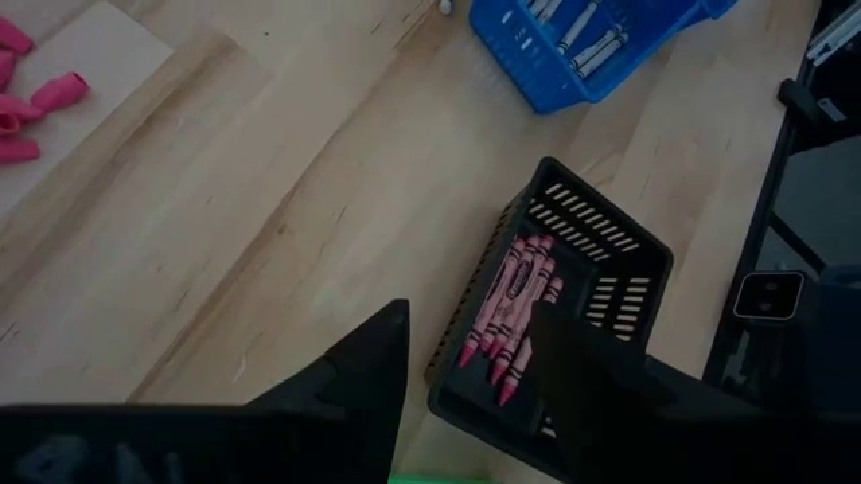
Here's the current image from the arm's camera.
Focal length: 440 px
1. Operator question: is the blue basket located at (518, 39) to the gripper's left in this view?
no
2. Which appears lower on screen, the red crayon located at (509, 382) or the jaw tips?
the red crayon located at (509, 382)
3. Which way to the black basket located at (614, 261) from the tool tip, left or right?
right
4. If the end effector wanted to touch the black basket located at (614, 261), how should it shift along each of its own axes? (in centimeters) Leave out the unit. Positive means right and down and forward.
[11, 6, 18]
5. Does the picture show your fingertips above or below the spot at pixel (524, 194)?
below
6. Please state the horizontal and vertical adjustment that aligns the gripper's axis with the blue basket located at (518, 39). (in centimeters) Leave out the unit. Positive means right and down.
[4, -8]
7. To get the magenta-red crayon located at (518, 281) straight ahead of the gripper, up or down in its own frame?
down
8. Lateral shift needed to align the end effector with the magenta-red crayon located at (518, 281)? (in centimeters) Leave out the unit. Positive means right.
4
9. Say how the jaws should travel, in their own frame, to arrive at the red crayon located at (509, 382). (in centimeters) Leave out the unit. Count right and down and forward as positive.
[4, 12, 13]
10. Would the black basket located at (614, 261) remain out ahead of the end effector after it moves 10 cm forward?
yes
